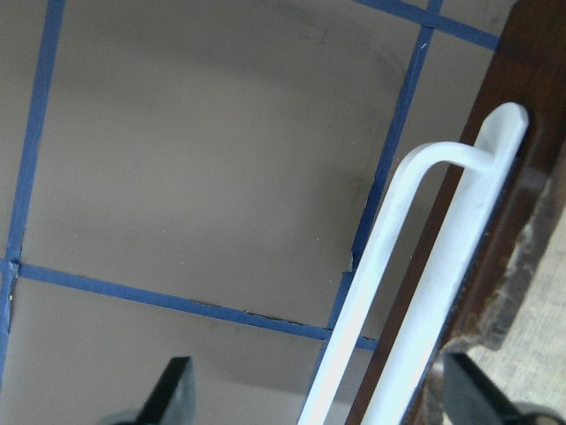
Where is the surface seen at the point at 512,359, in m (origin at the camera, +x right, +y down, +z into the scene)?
(0.119, 0.075, 0.212)

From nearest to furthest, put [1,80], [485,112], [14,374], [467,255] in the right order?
1. [467,255]
2. [485,112]
3. [1,80]
4. [14,374]

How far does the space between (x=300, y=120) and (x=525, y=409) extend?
0.713 feet

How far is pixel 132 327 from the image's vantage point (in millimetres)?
306

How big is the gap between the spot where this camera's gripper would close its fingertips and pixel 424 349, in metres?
0.043

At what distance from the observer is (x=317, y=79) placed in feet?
0.935

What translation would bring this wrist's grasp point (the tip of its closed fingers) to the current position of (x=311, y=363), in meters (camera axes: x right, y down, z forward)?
(0.010, 0.062, 0.170)

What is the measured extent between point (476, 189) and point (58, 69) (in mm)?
257

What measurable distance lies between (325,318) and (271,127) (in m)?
0.153

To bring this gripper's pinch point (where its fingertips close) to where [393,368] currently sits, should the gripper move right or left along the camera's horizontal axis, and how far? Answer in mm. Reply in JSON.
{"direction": "right", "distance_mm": 34}

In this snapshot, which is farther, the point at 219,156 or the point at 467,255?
the point at 219,156

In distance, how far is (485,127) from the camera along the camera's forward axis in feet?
0.558

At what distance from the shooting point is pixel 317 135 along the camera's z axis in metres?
0.293

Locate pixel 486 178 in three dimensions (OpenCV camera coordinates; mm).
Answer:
(78, -14, 157)

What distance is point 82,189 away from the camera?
28.1cm

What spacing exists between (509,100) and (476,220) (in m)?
0.055

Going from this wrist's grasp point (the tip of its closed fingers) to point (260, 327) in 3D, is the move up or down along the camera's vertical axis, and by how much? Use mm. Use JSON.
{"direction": "down", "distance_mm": 30}

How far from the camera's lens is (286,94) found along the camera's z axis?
0.933ft

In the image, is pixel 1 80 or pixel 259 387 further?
pixel 259 387

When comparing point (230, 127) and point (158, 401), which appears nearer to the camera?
point (158, 401)

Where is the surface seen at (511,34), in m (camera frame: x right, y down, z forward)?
(0.105, -0.083, 0.189)

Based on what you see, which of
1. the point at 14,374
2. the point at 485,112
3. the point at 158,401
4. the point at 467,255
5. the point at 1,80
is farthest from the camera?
the point at 14,374

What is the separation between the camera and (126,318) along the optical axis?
0.304 meters

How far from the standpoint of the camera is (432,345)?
15.9cm

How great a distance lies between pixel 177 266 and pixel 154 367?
0.083 metres

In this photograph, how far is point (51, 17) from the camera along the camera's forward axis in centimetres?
25.7

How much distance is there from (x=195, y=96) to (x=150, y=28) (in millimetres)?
50
